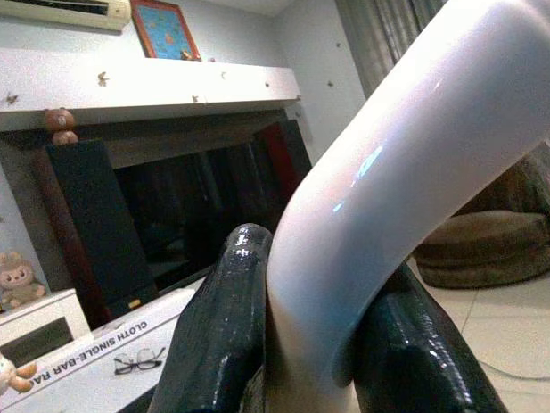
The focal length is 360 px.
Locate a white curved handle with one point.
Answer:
(372, 182)

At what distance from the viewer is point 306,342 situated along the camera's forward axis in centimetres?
6.6

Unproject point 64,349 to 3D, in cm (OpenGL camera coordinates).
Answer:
(-62.3, -42.2, -106.4)

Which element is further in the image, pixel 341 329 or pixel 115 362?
pixel 115 362

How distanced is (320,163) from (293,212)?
11 mm

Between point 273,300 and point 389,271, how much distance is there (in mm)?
22

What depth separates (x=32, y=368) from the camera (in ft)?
2.42

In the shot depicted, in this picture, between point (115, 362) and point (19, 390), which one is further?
point (115, 362)

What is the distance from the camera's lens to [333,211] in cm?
6.2

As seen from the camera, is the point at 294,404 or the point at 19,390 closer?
the point at 294,404

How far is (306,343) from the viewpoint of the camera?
0.07 meters

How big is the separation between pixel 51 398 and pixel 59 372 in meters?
0.08

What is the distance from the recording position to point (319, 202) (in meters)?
0.06

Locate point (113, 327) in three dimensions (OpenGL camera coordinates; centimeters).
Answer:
(-49.0, -36.8, -109.3)

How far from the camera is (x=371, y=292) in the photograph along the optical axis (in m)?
0.06

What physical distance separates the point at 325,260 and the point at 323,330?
0.01m

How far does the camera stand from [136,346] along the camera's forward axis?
3.347 feet

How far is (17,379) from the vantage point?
675 mm
